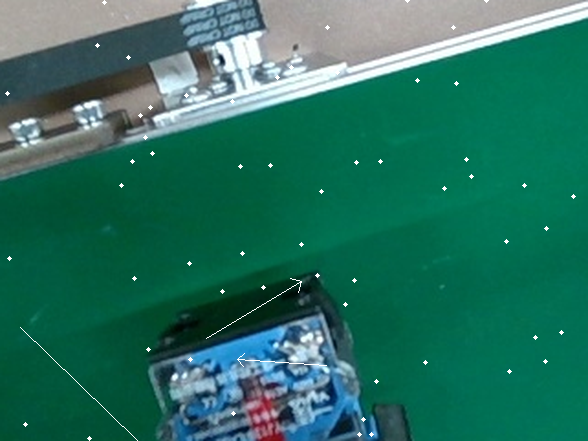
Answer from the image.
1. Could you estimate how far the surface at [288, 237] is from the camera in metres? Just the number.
0.174
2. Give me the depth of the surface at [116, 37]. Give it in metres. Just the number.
0.177
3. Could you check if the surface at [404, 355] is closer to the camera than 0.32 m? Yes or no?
Yes.
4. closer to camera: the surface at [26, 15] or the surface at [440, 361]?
surface at [440, 361]
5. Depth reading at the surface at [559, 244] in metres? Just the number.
0.181
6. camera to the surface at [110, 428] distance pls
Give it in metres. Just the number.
0.184
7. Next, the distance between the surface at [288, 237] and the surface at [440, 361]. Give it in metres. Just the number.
0.053
